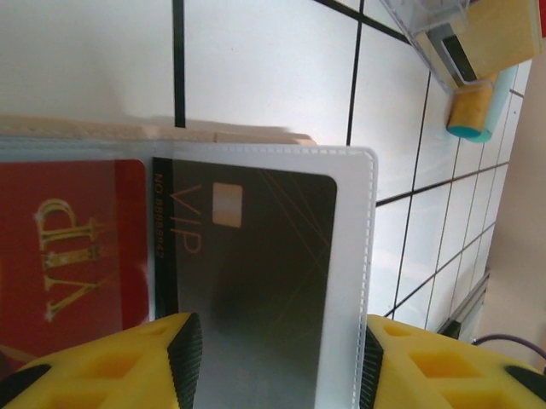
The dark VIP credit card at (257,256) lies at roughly 81 mm from the camera.
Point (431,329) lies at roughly 391 mm from the camera.
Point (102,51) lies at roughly 85 mm from the camera.
